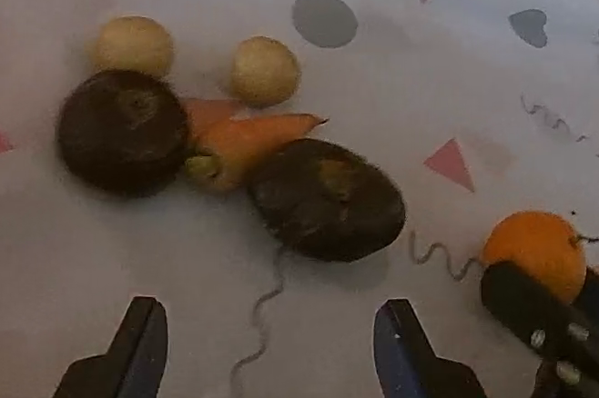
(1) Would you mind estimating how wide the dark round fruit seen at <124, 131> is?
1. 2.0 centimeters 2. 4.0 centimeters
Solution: 2. 4.0 centimeters
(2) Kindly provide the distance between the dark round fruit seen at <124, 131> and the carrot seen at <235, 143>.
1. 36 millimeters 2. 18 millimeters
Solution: 1. 36 millimeters
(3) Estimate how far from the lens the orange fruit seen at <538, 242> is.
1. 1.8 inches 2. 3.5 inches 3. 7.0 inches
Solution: 3. 7.0 inches
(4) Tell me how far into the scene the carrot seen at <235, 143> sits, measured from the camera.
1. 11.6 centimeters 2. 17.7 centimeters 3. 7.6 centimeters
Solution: 2. 17.7 centimeters
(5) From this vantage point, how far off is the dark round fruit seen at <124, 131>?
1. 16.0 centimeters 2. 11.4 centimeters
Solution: 1. 16.0 centimeters
